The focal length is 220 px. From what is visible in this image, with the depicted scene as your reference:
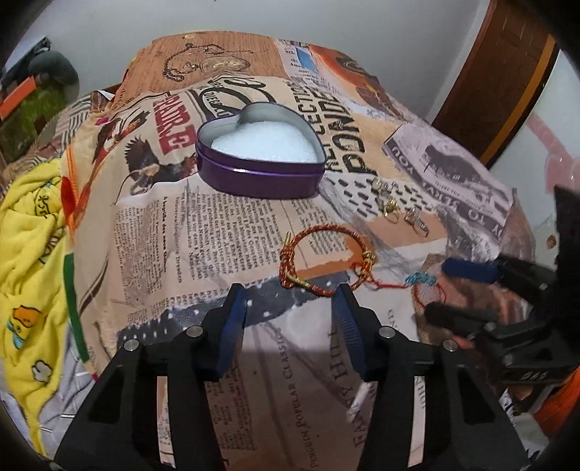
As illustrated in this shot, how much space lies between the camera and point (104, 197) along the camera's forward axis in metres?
0.166

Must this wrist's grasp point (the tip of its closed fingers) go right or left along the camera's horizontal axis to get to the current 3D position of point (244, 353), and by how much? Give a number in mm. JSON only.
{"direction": "left", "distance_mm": 25}

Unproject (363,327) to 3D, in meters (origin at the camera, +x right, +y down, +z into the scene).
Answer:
(0.029, 0.038, 0.081)

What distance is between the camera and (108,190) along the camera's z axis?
0.167 metres

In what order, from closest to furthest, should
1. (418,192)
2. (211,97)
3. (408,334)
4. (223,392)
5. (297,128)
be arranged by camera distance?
1. (223,392)
2. (408,334)
3. (297,128)
4. (211,97)
5. (418,192)

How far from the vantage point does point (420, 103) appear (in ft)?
5.238

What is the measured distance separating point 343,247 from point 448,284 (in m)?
0.117

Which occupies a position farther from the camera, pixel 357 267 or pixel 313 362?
pixel 357 267

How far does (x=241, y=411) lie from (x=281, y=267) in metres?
0.090

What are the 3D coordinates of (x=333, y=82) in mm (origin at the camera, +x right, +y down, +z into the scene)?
(114, -406, 491)

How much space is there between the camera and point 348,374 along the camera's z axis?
107 millimetres

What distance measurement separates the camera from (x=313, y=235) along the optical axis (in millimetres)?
154

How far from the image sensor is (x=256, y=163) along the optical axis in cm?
14.1

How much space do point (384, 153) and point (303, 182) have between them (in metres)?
0.157

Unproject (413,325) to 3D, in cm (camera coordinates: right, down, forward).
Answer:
(8.7, 6.6, 13.3)

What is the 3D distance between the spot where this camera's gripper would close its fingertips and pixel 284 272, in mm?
12

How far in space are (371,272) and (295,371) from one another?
0.085 m

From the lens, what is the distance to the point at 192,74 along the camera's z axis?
0.376 metres

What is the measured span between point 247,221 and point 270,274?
0.041 m

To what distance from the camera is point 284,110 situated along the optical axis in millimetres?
192

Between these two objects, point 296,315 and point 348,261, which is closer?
point 296,315

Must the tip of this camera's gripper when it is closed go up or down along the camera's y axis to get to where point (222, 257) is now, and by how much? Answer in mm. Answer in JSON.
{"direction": "up", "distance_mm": 20}

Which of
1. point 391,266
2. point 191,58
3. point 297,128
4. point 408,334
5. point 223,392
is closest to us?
point 223,392

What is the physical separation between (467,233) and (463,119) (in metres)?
1.991

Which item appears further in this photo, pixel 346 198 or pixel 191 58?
pixel 191 58

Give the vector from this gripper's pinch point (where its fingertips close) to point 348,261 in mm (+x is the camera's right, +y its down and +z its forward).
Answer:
(38, -16, 15)

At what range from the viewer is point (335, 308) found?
0.386 ft
